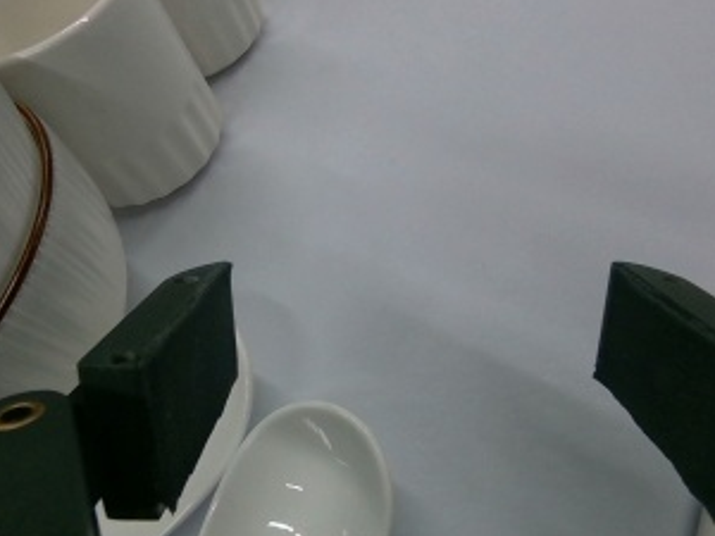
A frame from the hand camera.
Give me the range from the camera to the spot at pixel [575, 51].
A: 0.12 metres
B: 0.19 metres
B
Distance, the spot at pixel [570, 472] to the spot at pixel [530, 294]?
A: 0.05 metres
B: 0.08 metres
A
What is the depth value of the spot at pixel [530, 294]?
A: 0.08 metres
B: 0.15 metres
B
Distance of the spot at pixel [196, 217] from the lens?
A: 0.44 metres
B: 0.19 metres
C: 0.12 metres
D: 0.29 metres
B
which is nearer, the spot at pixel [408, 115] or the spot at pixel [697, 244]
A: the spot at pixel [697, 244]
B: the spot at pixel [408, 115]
A
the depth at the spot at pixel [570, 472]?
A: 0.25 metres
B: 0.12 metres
B
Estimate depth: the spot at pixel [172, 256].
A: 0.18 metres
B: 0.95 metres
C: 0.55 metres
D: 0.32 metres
A
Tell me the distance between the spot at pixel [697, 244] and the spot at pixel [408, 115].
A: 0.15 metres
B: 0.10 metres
B
